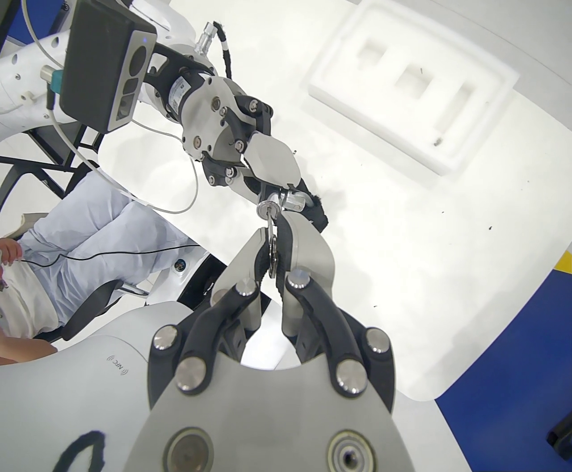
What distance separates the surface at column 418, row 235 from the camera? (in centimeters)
Approximately 40.1 centimeters.

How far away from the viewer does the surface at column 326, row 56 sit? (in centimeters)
Approximately 37.2 centimeters.

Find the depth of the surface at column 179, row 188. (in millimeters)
Approximately 503 millimeters.

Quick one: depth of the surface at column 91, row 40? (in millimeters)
Approximately 100 millimeters.

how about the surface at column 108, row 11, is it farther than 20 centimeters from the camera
Nope.

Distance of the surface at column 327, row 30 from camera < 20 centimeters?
Nope.

